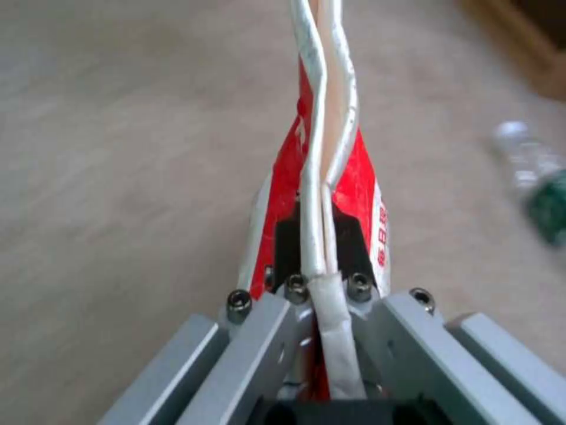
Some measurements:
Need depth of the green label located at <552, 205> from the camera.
Approx. 356 mm

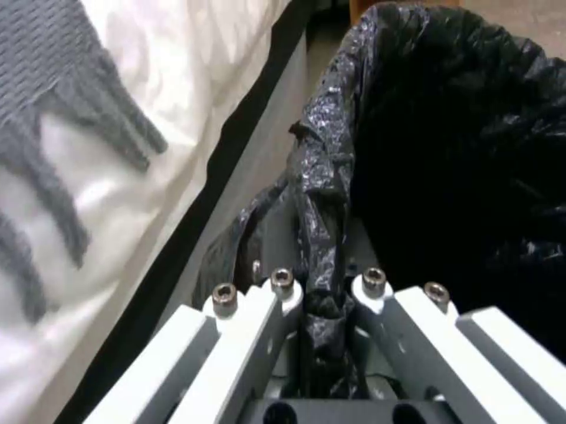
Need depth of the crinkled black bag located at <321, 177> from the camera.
Approx. 106 mm

